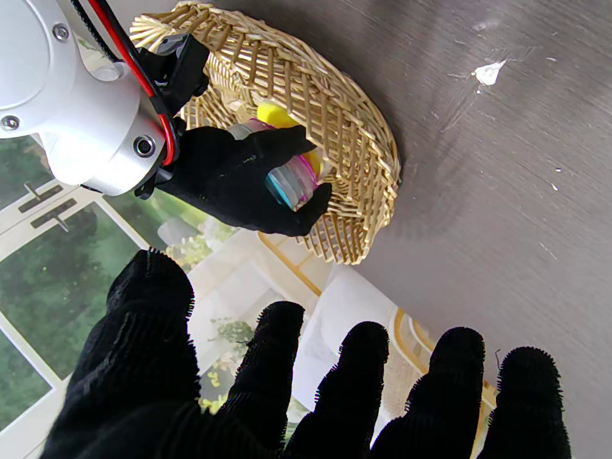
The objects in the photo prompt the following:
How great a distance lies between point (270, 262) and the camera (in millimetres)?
580

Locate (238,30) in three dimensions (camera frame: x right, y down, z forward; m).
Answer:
(-0.048, -0.143, 0.257)

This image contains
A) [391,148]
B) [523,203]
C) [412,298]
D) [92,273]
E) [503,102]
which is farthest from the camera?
[92,273]

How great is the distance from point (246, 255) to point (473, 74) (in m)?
0.45

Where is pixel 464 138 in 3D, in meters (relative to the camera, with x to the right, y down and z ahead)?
(0.105, -0.060, 0.230)

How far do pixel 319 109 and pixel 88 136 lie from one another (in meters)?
0.14

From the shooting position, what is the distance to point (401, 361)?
0.52 metres

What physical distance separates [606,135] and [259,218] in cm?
22.6

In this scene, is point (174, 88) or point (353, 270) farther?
point (353, 270)

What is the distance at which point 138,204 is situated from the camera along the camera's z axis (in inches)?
24.51

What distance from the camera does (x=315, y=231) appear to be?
39.5 cm

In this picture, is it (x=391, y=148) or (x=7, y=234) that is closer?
(x=391, y=148)

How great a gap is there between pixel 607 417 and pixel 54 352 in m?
0.69

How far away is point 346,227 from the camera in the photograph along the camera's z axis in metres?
0.37

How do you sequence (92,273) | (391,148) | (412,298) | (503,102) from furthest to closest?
(92,273) > (412,298) > (391,148) > (503,102)

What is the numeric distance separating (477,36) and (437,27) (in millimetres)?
24

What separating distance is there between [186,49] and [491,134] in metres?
0.20

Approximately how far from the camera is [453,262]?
1.104ft

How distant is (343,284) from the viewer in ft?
1.83

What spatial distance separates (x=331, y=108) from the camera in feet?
0.79

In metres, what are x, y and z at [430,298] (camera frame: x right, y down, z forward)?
(0.155, 0.087, 0.427)

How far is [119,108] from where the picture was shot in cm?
19.4

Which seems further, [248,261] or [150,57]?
[248,261]
